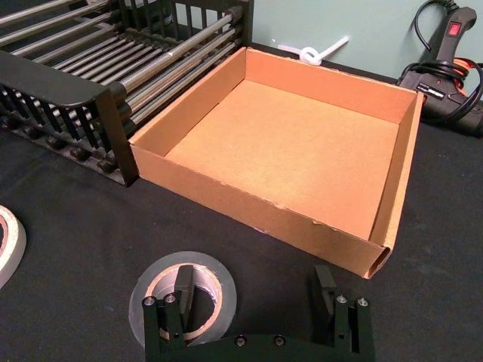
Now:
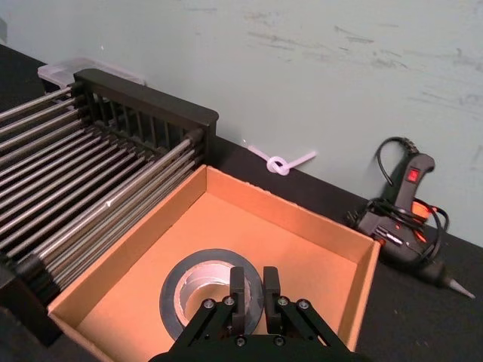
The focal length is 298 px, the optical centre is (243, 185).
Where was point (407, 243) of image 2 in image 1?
[449, 95]
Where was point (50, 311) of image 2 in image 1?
[132, 144]
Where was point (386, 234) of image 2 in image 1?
[428, 90]
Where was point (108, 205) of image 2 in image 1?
[170, 55]
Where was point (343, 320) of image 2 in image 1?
[392, 158]
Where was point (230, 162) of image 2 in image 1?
hidden
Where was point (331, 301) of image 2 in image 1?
[379, 149]
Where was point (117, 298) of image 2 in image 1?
[181, 153]
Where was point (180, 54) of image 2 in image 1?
out of view
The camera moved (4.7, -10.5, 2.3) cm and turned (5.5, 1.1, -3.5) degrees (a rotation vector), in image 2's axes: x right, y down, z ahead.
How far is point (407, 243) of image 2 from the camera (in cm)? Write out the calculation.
Match in image 1: (449, 95)
Lens distortion: small
Without the rotation = (449, 95) rotated by (-5.5, -1.1, 3.5) degrees = (440, 138)
Shift in y = 138 - 243 = -105 px
Pixels from centre = 138 - 185 = -47 px
Depth = (focal length * move down - pixels from centre * move ahead) / shift = (298 * (-10.5) - (-47) * 2.3) / (-105) = (-3129 - (-108.1)) / (-105) = -3020.9 / (-105) = 28.8 cm
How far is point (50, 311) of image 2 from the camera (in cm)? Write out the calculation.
Match in image 1: (132, 144)
Lens distortion: small
Without the rotation = (132, 144) rotated by (-5.5, -1.1, 3.5) degrees = (128, 166)
Shift in y = 166 - 311 = -145 px
Pixels from centre = 166 - 185 = -19 px
Depth = (focal length * move down - pixels from centre * move ahead) / shift = (298 * (-10.5) - (-19) * 2.3) / (-145) = (-3129 - (-43.7)) / (-145) = -3085.3 / (-145) = 21.3 cm
